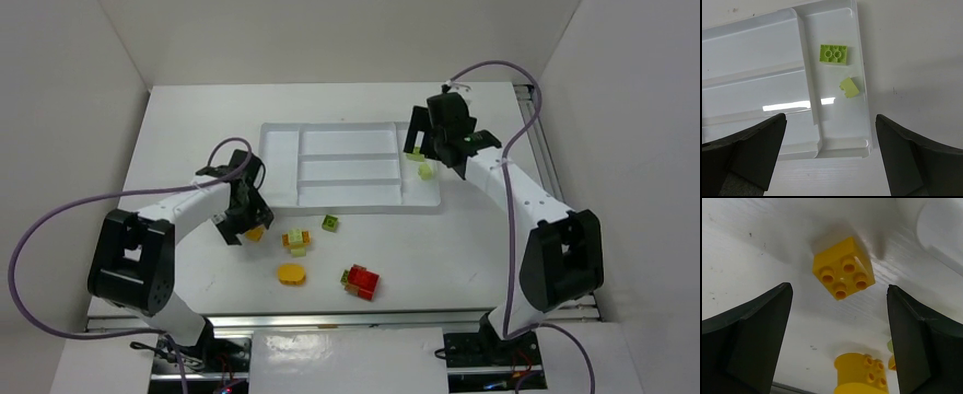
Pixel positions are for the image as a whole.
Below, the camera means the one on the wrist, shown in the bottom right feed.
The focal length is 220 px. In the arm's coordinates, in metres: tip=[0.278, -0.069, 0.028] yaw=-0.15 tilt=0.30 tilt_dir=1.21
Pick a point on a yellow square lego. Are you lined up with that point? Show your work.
Yellow square lego: at (843, 267)
Spot straight below the gripper: (836, 288)
Gap right in the image ≈ 0.006 m
Gap up in the image ≈ 0.017 m
Image right, in the arm's axes = (cos(yaw), sin(yaw)) = (cos(-0.15), sin(-0.15)) = (0.989, -0.149)
Image up, in the arm's axes = (-sin(yaw), cos(yaw)) = (0.149, 0.989)
Move = gap right * image right + gap up * image up = 0.006 * (0.989, -0.149) + 0.017 * (0.149, 0.989) = (0.008, 0.016) m
Target = tip + move = (0.278, -0.069) + (0.008, 0.016) = (0.286, -0.053) m
Length of the move = sqrt(0.008^2 + 0.016^2) = 0.018 m
Lined up (within 0.02 m)? 0.018 < 0.02, so yes
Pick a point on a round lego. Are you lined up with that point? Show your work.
Round lego: at (859, 373)
Spot straight below the gripper: (836, 288)
Gap right in the image ≈ 0.021 m
Gap up in the image ≈ -0.109 m
Image right, in the arm's axes = (cos(yaw), sin(yaw)) = (cos(-0.15), sin(-0.15)) = (0.989, -0.149)
Image up, in the arm's axes = (-sin(yaw), cos(yaw)) = (0.149, 0.989)
Move = gap right * image right + gap up * image up = 0.021 * (0.989, -0.149) + (-0.109) * (0.149, 0.989) = (0.005, -0.111) m
Target = tip + move = (0.278, -0.069) + (0.005, -0.111) = (0.283, -0.180) m
Length of the move = sqrt(0.005^2 + (-0.111)^2) = 0.111 m
Lined up (within 0.02 m)? 0.111 >= 0.02, so no
